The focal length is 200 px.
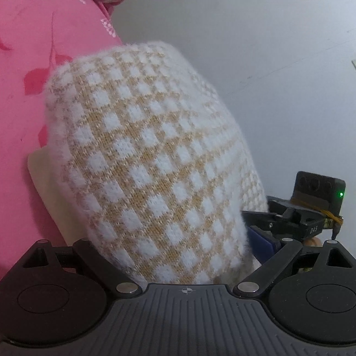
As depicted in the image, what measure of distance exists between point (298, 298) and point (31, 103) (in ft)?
0.775

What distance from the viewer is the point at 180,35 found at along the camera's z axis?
98.2 cm

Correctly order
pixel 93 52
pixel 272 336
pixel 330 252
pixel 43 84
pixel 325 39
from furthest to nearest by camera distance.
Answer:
pixel 325 39 → pixel 93 52 → pixel 43 84 → pixel 330 252 → pixel 272 336

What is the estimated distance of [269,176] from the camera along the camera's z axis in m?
0.972

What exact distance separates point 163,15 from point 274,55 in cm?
72.0

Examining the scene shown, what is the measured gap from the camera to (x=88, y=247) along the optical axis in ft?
0.294

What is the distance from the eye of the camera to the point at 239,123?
3.202 feet

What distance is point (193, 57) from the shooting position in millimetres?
987

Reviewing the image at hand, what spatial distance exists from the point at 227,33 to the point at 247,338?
3.964ft

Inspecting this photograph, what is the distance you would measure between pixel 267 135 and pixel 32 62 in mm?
988

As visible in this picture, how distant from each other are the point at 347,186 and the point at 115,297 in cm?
118.8

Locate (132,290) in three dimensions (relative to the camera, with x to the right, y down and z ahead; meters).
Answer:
(-0.016, 0.038, 0.061)

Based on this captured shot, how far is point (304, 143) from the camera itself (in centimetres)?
87.2

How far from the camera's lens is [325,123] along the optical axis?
0.807 meters

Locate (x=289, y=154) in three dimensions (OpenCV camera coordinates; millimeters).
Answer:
(555, -122, 912)

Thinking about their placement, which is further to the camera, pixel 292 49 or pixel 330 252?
pixel 292 49

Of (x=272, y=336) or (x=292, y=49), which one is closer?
(x=272, y=336)

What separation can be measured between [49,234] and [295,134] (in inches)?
41.11

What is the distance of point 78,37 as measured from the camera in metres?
0.254

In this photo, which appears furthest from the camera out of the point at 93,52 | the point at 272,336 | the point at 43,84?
the point at 93,52

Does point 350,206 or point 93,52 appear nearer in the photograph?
point 93,52

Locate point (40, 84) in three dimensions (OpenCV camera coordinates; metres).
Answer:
(-0.149, -0.100, 0.168)

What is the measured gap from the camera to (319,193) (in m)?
0.255
